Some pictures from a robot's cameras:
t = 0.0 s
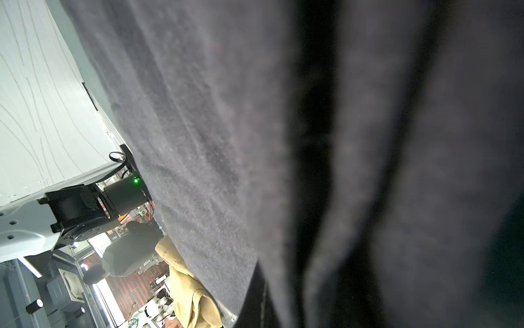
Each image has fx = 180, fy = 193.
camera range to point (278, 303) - 2.8 inches
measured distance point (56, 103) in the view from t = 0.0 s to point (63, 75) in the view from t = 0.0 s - 2.9 inches
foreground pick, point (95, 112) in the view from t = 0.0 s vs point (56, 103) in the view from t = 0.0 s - point (56, 103) in the view from t = 0.0 s
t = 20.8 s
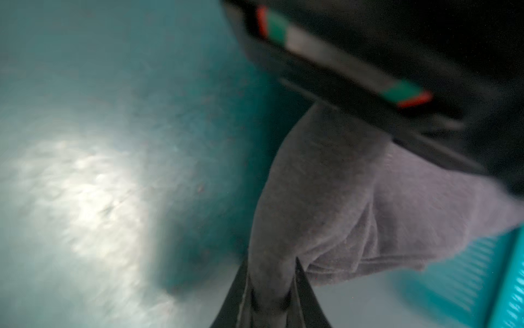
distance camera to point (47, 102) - 2.8 inches
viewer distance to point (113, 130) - 3.1 inches
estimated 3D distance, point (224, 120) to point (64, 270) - 3.6 inches
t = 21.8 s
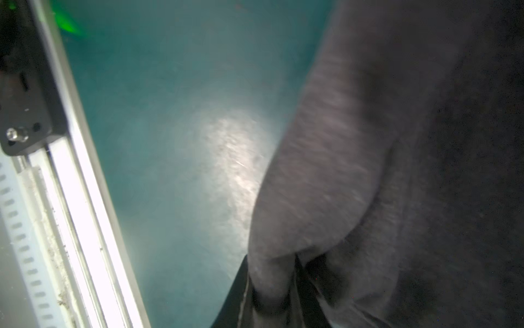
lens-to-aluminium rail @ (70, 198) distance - 6.4 inches
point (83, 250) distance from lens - 6.5 inches
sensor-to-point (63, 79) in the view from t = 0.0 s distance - 17.5 inches
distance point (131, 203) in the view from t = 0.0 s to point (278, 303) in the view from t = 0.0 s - 14.9 inches
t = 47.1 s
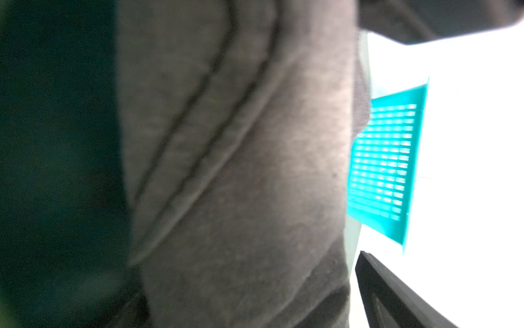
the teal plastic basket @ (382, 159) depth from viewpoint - 12.4 inches
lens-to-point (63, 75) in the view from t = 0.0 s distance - 17.4 inches
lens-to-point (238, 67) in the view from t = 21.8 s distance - 4.6 inches
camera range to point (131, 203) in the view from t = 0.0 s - 13.7 inches
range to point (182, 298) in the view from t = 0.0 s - 20.4 inches
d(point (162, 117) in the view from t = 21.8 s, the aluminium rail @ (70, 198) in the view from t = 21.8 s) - 4.7 inches
